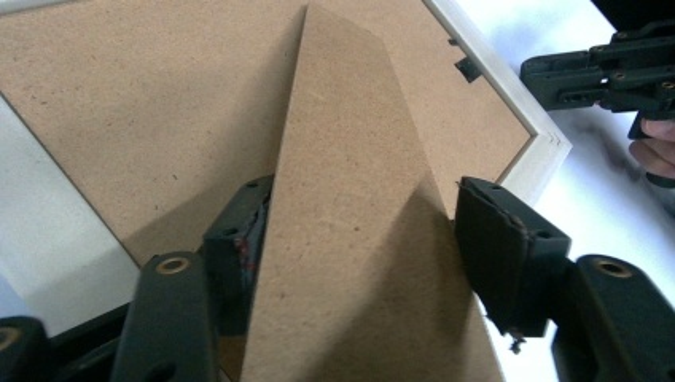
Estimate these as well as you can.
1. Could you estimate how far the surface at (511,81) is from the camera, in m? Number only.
0.213
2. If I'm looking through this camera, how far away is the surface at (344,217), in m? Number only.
0.084
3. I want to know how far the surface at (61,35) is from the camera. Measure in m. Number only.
0.111
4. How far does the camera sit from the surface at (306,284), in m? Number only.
0.070
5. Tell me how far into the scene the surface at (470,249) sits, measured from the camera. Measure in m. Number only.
0.089
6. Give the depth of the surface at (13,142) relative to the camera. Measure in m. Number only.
0.096
